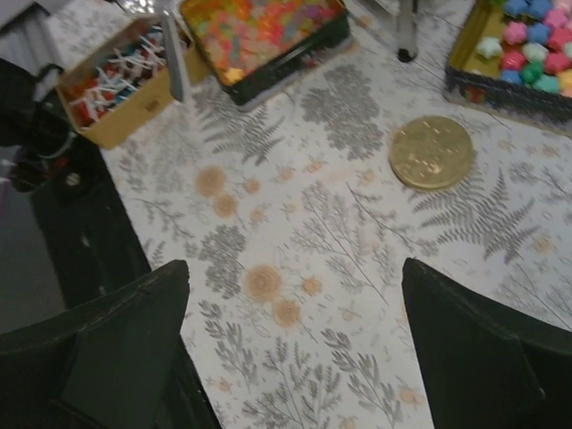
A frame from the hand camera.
Find the depth of point (x=468, y=377). In inches, please. Answer in JSON.
Answer: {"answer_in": 3.6}
Range to point (x=245, y=293)? In inches, please. Answer in JSON.
Answer: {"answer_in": 16.9}
Tell me the distance between the camera and point (x=245, y=52). In inches, please. Answer in JSON.
Answer: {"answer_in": 20.4}
How do point (x=240, y=47) and point (x=543, y=293) compare, which is closer to the camera? Answer in JSON.
Answer: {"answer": "point (x=543, y=293)"}
If you measured straight from point (x=245, y=293) to point (x=138, y=245) with a ruler, what would you get? In inches, please. Answer in JSON.
Answer: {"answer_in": 6.2}
